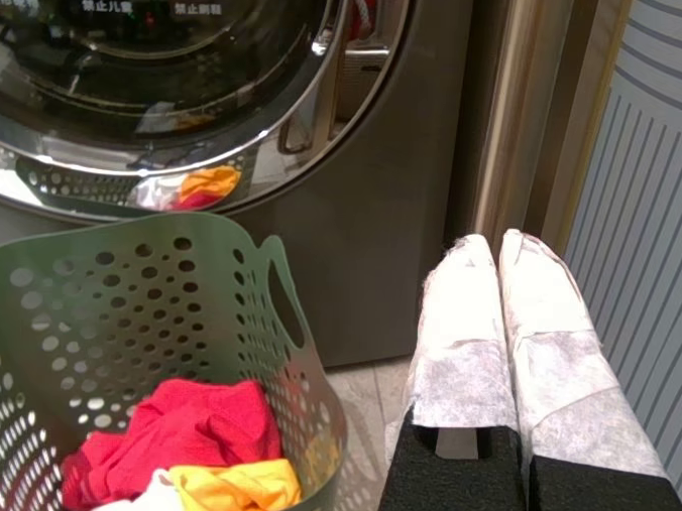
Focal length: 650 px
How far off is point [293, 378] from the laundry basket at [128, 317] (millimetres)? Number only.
248
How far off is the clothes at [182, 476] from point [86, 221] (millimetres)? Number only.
286
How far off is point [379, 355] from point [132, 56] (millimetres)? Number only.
511
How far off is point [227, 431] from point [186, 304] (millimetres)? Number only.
167
